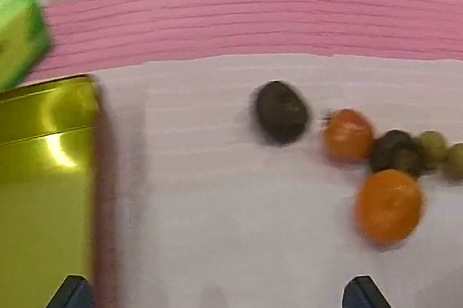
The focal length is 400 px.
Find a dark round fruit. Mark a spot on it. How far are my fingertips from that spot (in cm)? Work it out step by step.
Where the fingertips would meet: pixel (217, 279), depth: about 13.1 cm
Dark round fruit: pixel (282, 113), depth: about 24.1 cm
Forward = object depth - fingertip depth = 24.1 - 13.1 = 11.0 cm
Right of the fingertips: about 4.0 cm
Down from the fingertips: about -7.4 cm
Straight-line distance = sqrt(forward^2 + right^2 + down^2) = sqrt(11.0^2 + 4.0^2 + (-7.4)^2) = 13.8 cm
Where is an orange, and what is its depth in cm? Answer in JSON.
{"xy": [389, 199], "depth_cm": 19.0}
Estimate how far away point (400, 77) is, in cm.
29.0
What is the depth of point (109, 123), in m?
0.28
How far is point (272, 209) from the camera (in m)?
0.23
